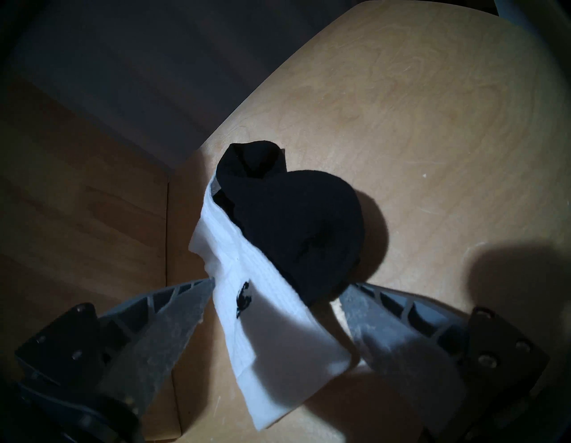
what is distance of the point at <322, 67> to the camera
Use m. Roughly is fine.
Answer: About 0.23 m from the camera.
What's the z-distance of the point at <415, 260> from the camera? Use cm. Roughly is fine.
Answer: The camera is 10 cm from the point at <415, 260>.
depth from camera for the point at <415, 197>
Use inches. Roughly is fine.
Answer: About 4 in.
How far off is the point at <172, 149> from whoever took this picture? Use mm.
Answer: 825 mm.
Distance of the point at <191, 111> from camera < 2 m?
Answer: Yes
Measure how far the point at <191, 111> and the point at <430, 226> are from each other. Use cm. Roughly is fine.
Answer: It comes to 87 cm.
